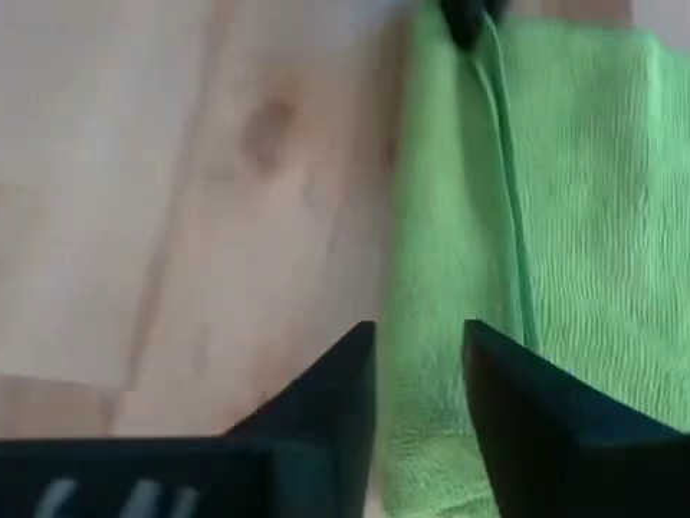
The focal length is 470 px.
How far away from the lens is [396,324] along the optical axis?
0.526 feet

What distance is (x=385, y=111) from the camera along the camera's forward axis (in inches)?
7.33

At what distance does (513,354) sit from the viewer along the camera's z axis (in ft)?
0.27

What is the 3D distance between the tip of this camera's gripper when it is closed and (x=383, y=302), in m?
0.06

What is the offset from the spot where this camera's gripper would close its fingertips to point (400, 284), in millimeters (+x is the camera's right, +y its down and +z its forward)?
(2, -10, 56)

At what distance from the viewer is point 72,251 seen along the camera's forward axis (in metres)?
0.17

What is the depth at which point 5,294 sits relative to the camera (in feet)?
0.53

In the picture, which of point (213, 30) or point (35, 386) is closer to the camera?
point (35, 386)

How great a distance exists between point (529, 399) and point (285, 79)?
0.16 metres

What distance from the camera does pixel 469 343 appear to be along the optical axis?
0.09m

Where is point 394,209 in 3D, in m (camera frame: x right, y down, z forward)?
(0.019, -0.019, 0.174)

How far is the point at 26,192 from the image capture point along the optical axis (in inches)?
6.72

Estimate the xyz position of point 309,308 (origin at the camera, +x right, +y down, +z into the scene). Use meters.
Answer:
(-0.012, 0.017, 0.163)

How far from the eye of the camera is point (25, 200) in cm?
17.0

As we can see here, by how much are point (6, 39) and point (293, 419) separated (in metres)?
0.20

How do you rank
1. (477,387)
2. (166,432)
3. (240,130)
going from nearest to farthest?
(477,387)
(166,432)
(240,130)

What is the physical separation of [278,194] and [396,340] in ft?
0.22

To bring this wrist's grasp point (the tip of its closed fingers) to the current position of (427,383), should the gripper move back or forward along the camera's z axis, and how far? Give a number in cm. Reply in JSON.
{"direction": "forward", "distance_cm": 4.6}

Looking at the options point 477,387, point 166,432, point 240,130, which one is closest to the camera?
point 477,387

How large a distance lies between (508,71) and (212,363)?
6.43 inches

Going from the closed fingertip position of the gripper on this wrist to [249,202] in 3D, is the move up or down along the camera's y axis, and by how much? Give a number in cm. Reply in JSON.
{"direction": "up", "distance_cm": 4.0}

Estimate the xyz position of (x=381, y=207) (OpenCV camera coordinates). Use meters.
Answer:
(0.014, -0.019, 0.174)

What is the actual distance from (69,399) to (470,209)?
150mm

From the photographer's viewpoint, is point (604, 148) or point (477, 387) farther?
point (604, 148)

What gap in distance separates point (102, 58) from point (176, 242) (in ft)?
0.27

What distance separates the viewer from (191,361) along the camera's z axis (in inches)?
6.17
